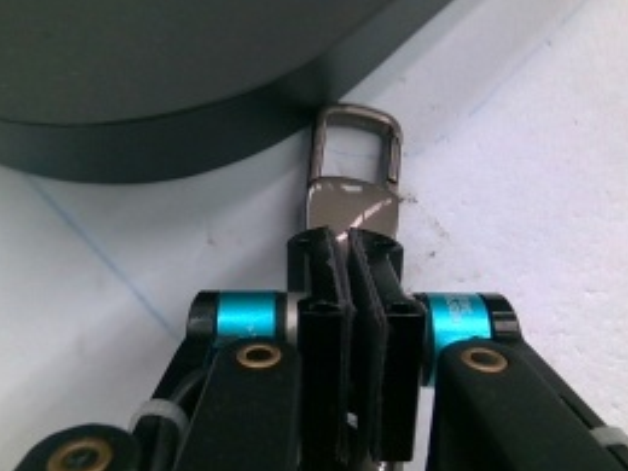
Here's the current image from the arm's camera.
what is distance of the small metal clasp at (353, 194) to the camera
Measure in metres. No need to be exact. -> About 0.10 metres.
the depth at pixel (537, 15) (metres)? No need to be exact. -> About 0.15 metres.
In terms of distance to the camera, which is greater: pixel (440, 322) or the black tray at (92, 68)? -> The black tray at (92, 68).
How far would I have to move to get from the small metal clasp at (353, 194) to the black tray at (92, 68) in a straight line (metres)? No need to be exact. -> About 0.07 metres.
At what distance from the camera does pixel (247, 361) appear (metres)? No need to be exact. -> About 0.07 metres.
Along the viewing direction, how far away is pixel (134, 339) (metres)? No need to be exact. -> About 0.11 metres.
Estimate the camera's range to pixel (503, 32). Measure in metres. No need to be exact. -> About 0.15 metres.
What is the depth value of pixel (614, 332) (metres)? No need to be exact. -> About 0.13 metres.
